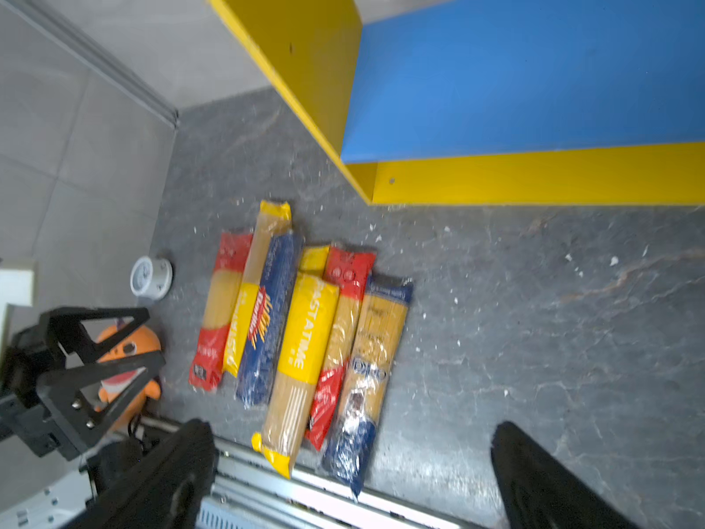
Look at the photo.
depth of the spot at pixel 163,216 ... 0.745 metres
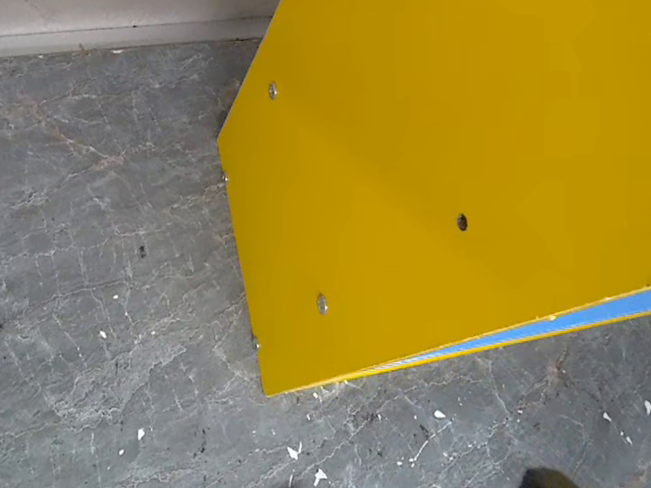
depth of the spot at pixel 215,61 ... 0.511 metres
